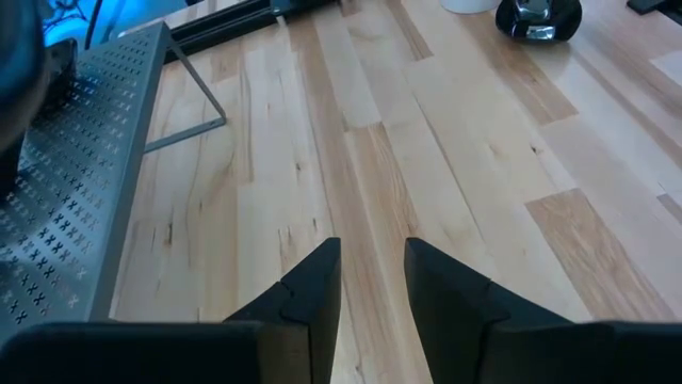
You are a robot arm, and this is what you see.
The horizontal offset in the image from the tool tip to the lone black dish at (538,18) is 201 millimetres right.
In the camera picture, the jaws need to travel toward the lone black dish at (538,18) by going up.
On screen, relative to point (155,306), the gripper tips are higher.
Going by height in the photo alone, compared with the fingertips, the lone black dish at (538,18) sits higher.
